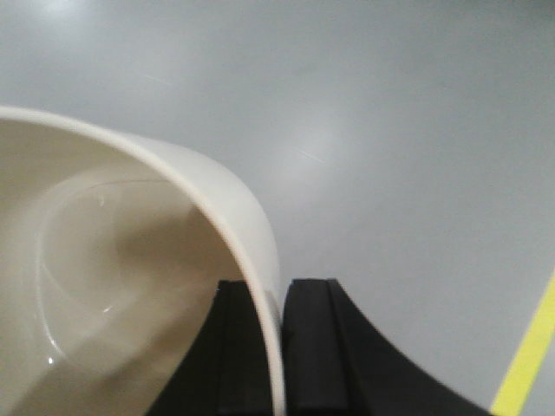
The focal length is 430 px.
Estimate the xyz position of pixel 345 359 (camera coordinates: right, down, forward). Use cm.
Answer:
(1.3, 3.2, 8.2)

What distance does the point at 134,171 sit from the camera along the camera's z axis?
0.518 feet

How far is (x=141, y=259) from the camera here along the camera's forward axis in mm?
173

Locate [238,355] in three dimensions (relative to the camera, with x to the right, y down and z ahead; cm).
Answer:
(-0.8, 3.2, 8.5)

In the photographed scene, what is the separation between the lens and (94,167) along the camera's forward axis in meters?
0.152

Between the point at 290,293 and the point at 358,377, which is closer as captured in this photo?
the point at 358,377

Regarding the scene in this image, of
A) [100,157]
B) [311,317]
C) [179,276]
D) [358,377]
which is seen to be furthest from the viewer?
[179,276]

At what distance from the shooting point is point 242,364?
0.082 m

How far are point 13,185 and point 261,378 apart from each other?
11.3 centimetres

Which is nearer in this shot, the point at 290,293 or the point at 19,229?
the point at 290,293

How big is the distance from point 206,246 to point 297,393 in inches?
3.91

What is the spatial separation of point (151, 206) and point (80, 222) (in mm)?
26

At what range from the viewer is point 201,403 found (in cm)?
7.0

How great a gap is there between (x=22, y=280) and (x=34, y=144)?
0.055 meters

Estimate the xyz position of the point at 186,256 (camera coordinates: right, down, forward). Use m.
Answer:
(-0.037, 0.025, 0.173)

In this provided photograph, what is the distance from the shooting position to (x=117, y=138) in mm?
111

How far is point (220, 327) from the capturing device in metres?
0.093

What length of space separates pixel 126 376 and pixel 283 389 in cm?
11.0

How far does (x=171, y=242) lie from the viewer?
172 mm

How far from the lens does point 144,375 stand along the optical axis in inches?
6.60

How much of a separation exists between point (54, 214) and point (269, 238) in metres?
0.083

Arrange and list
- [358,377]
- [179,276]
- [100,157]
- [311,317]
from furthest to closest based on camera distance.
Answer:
[179,276]
[100,157]
[311,317]
[358,377]

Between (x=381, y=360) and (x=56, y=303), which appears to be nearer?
(x=381, y=360)
